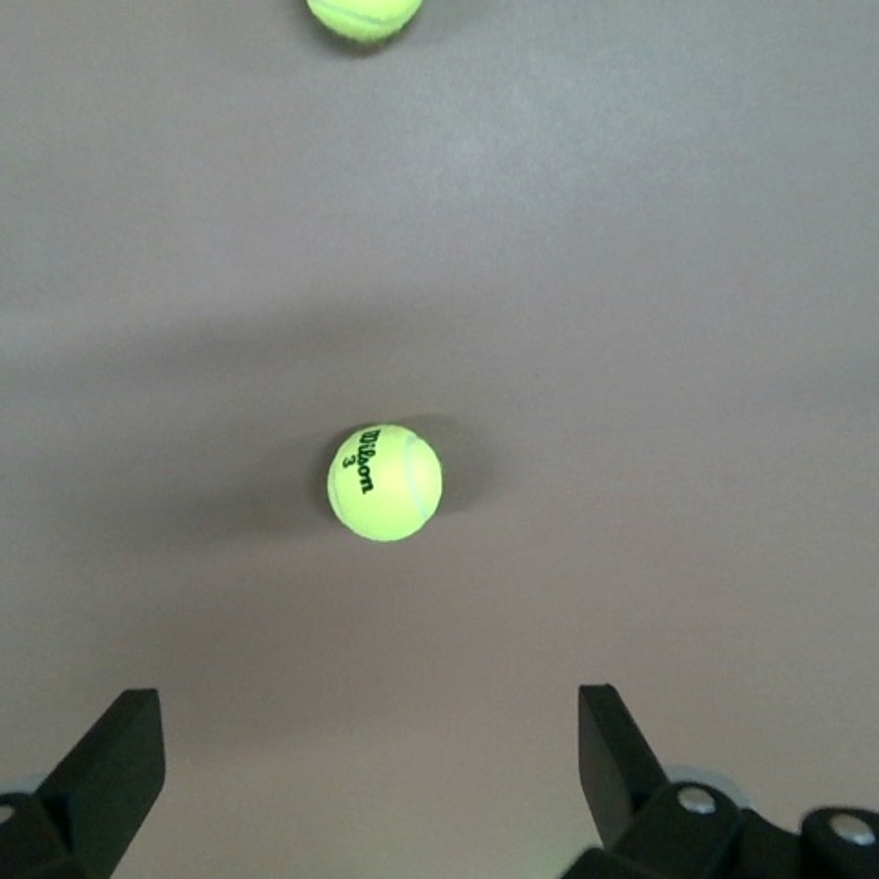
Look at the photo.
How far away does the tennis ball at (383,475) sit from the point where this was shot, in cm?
approx. 40 cm

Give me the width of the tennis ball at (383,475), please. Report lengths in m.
approx. 0.07 m

